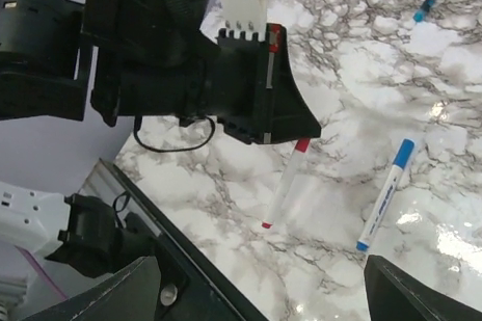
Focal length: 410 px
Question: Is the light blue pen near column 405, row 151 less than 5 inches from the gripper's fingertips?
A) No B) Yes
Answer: A

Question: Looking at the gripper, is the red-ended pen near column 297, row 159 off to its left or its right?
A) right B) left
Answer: A

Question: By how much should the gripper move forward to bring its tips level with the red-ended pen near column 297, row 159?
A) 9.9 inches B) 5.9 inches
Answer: A

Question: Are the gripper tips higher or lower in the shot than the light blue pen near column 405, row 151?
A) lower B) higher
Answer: A

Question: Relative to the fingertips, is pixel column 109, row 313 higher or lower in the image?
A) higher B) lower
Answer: B

